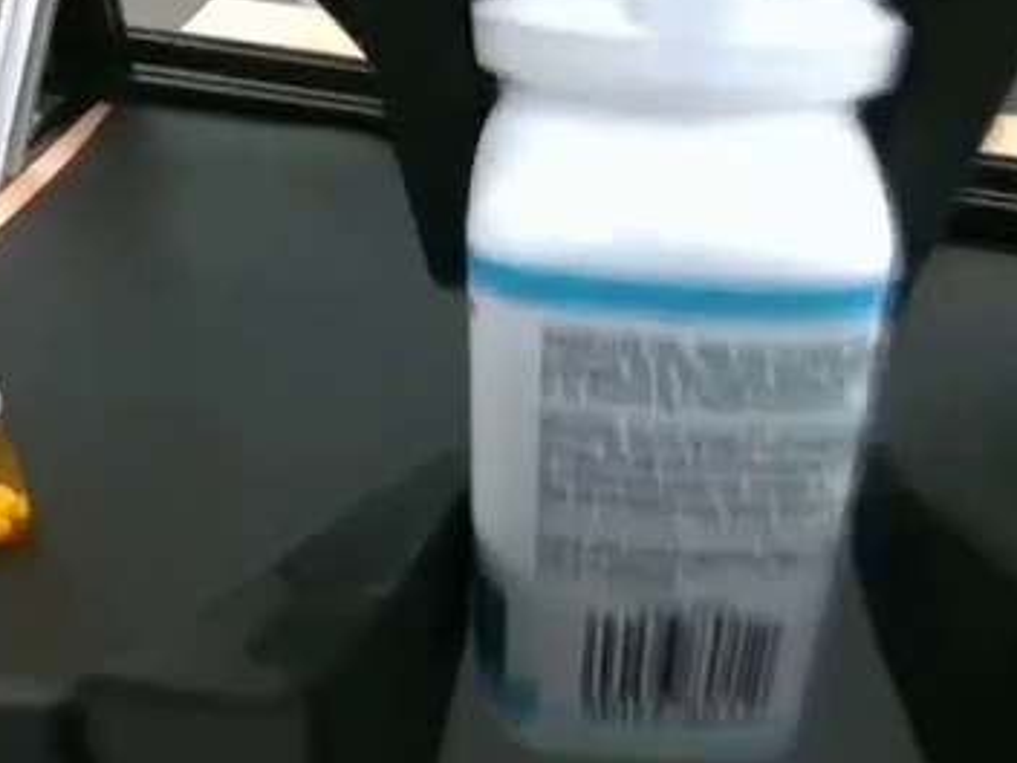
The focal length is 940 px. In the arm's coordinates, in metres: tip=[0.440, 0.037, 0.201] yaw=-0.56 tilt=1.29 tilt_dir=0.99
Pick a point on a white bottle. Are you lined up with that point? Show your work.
White bottle: pixel (686, 374)
Where the gripper would land if lowered vertically: (661, 477)
Error right in the picture ≈ -0.003 m
Error up in the picture ≈ -0.016 m (measured parallel to the ground, though from here the point appears above the landing spot)
Picture right, in the arm's axes = (cos(yaw), sin(yaw)) = (cos(-0.56), sin(-0.56)) = (0.847, -0.531)
Picture up, in the arm's axes = (-sin(yaw), cos(yaw)) = (0.531, 0.847)
Move = error right × picture right + error up × picture up = -0.003 × (0.847, -0.531) + (-0.016) × (0.531, 0.847) = (-0.011, -0.012) m
Goal = tip + move = (0.440, 0.037) + (-0.011, -0.012) = (0.429, 0.025) m
Distance to move = √((-0.011)² + (-0.012)²) = 0.016 m
Lined up (within 0.02 m)? 0.016 < 0.02, so yes
